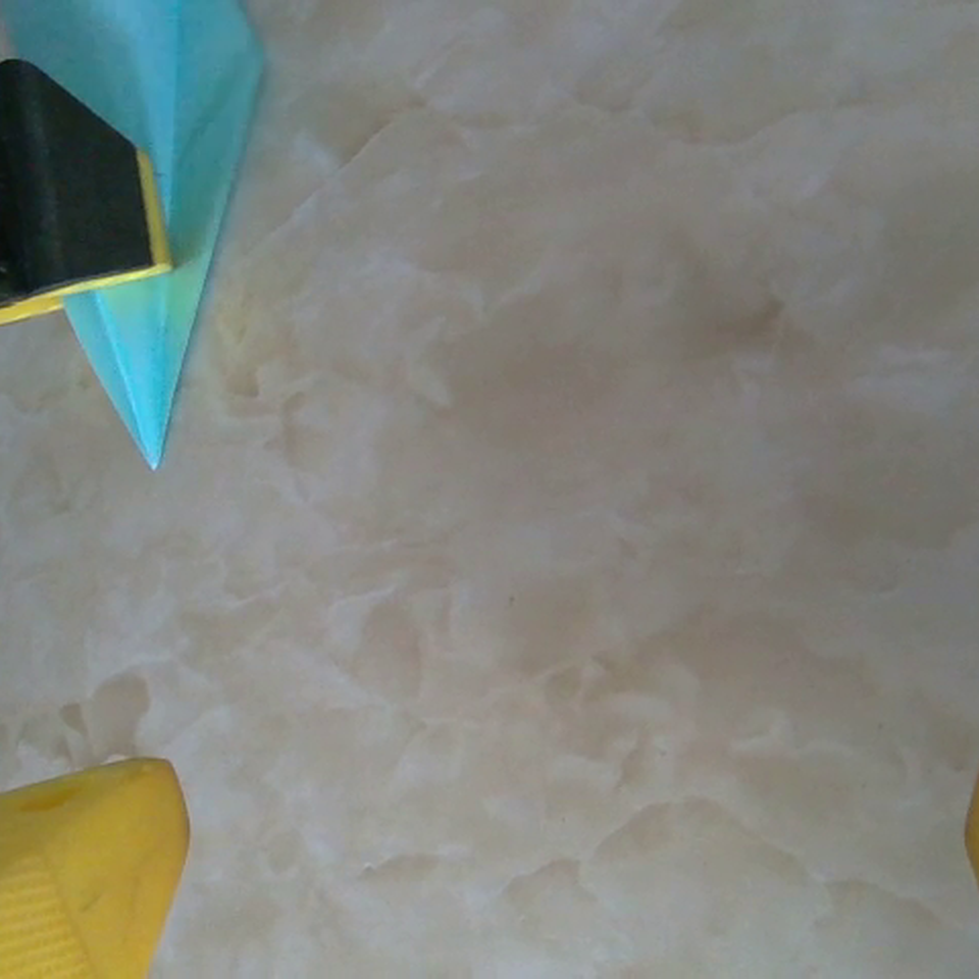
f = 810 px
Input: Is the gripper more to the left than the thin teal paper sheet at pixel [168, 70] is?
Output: no
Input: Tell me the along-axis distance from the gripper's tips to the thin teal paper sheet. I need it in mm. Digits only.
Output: 241
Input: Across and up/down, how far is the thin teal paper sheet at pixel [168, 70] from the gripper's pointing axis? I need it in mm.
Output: left 139, up 86
